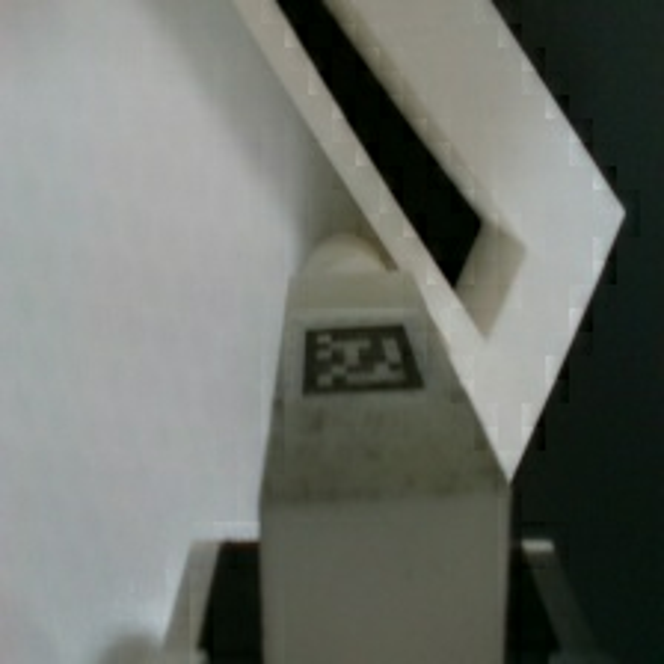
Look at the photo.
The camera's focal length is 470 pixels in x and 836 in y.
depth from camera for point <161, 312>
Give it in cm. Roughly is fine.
14 centimeters.
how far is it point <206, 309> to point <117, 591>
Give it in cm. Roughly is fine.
6 centimeters.
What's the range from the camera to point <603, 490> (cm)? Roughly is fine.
17 centimeters.
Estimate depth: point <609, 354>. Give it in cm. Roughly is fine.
16 centimeters.
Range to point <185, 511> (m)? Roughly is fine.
0.15 meters.
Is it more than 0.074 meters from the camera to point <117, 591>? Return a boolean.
True
